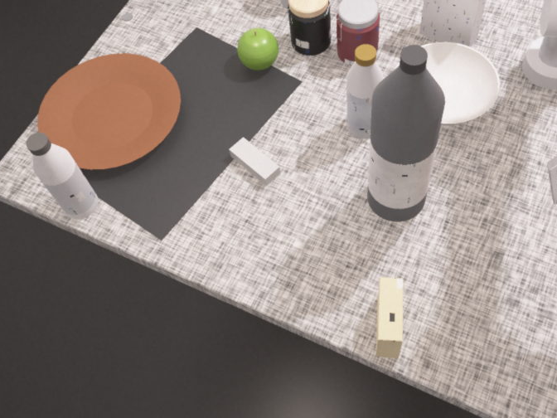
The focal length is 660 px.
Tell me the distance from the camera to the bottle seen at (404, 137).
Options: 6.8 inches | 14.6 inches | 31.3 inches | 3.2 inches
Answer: 31.3 inches
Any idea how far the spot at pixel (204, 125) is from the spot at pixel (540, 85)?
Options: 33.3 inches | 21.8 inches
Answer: 21.8 inches
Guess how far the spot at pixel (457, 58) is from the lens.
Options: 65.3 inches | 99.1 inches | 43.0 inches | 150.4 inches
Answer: 43.0 inches
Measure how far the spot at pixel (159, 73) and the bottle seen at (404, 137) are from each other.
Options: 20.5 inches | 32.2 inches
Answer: 20.5 inches
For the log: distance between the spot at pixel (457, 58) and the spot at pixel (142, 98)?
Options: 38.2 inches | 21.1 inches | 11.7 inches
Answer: 21.1 inches
